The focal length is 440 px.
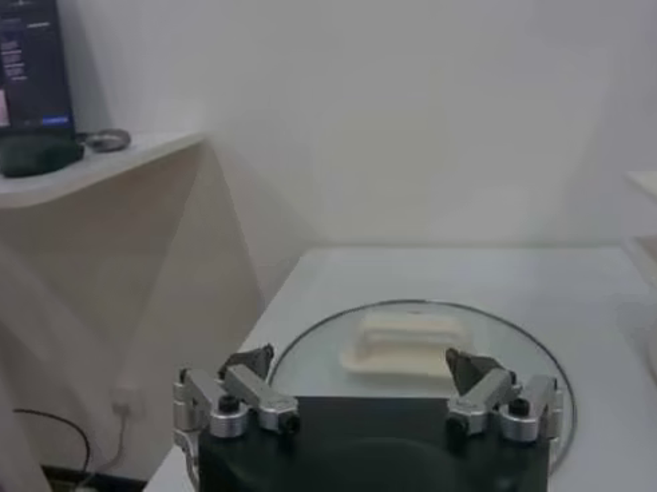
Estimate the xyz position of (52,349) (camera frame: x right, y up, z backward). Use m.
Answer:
(-0.670, -0.252, -1.086)

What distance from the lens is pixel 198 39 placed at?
68.4cm

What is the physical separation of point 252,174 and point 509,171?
0.411m

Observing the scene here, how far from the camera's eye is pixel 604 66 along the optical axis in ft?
1.823

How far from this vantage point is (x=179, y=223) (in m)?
0.832

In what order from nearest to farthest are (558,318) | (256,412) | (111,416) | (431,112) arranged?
(256,412) → (558,318) → (431,112) → (111,416)

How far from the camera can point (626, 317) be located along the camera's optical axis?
47.1cm

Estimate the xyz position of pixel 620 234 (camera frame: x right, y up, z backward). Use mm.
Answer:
(430, 17, -629)

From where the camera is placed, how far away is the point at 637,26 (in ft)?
1.736

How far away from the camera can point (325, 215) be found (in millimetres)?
744

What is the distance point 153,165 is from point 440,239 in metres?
0.519

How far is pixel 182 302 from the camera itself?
0.911 m

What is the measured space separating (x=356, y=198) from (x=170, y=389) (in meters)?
0.661

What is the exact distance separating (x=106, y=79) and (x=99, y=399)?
78.5cm

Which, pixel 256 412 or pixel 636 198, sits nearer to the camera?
pixel 256 412

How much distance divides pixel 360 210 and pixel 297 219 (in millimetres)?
113

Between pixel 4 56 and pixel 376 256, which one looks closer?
pixel 376 256

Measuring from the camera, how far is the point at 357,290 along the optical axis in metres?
0.597

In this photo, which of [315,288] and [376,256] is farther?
[376,256]

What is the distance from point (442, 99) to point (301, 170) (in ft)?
0.803

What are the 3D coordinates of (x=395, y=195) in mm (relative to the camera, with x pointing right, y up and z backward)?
(107, 80, -697)

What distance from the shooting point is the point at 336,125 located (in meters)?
0.680

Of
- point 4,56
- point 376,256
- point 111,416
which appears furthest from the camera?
point 111,416
